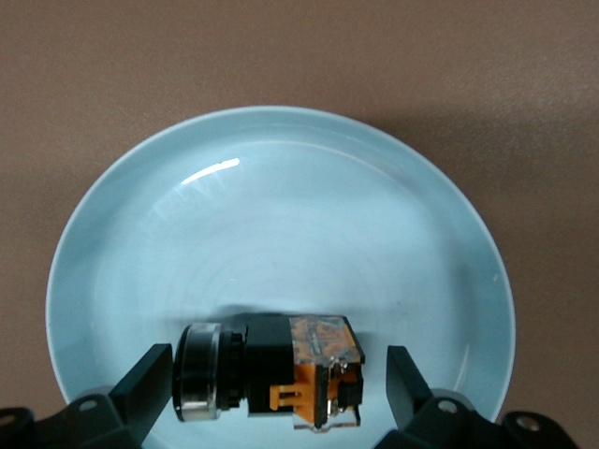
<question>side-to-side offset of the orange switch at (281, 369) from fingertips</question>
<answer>0.003 m to the right, approximately.</answer>
